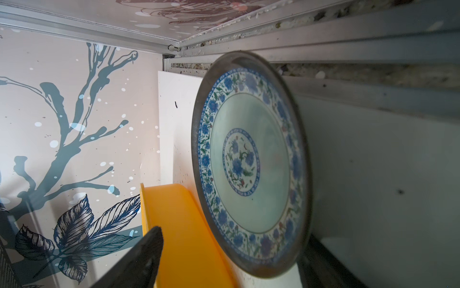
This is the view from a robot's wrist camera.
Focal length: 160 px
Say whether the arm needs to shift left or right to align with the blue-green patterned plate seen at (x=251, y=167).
In this image, the blue-green patterned plate seen at (x=251, y=167) sits on the gripper's right.
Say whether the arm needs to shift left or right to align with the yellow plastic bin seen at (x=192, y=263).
In this image, the yellow plastic bin seen at (x=192, y=263) sits on the gripper's left.
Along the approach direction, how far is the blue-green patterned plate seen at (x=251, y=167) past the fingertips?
Looking down the gripper's axis, the fingertips are behind the blue-green patterned plate seen at (x=251, y=167) by 42 millimetres.
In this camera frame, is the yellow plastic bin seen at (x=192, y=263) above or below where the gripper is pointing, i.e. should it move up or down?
In this camera frame, the fingers aim at the yellow plastic bin seen at (x=192, y=263) once they move down.
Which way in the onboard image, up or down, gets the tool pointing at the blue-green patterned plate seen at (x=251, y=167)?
Going by the hand-eye camera, the hand must shift toward the blue-green patterned plate seen at (x=251, y=167) up.
